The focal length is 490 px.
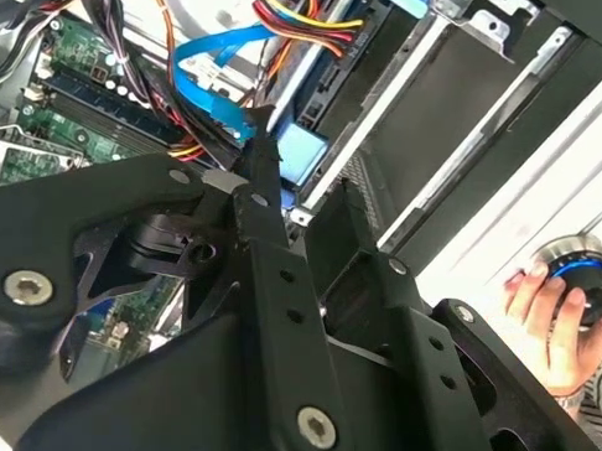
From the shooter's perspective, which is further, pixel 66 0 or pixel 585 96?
pixel 66 0

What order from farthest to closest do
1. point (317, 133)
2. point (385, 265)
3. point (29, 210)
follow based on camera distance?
1. point (317, 133)
2. point (385, 265)
3. point (29, 210)

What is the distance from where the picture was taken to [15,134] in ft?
1.170

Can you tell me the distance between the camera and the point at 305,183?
0.823 ft

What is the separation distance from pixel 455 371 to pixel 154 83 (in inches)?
10.46

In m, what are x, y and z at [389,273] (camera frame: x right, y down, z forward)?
(0.021, 0.011, 0.120)

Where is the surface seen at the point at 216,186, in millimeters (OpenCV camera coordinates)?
(-20, -9, 113)

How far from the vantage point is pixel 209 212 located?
0.361 feet

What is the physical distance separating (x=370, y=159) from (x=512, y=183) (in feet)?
0.468

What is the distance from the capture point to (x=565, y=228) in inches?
18.12

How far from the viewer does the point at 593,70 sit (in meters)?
0.202

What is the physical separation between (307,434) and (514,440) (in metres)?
0.056

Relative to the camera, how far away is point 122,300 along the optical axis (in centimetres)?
46.8

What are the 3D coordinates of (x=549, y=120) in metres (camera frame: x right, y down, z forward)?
(0.105, -0.044, 0.213)

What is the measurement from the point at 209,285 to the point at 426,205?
0.157 metres

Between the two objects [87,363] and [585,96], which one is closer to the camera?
[585,96]

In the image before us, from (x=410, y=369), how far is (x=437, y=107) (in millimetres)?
250

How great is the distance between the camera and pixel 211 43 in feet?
0.778

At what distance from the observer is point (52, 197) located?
80 millimetres

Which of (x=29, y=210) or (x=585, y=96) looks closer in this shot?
(x=29, y=210)

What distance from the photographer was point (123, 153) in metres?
0.382

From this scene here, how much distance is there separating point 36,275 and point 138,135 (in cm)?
31.2

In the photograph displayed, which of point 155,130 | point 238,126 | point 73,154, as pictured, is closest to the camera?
point 238,126
